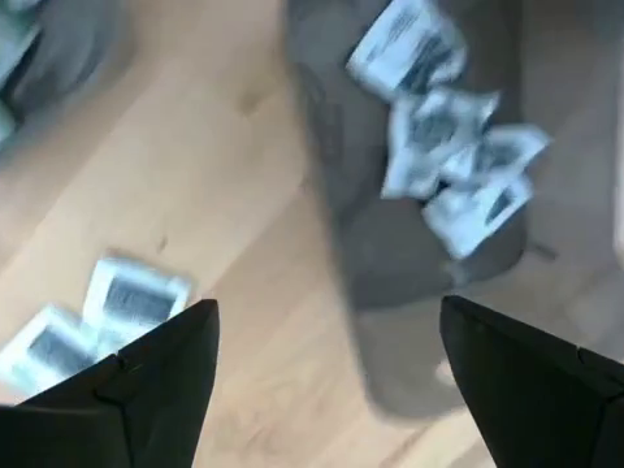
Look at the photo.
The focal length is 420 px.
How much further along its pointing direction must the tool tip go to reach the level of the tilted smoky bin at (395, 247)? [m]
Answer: 0.135 meters
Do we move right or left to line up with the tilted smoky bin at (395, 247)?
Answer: Right
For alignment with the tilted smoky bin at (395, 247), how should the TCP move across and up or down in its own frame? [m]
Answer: Right by 0.053 meters / down by 0.034 meters
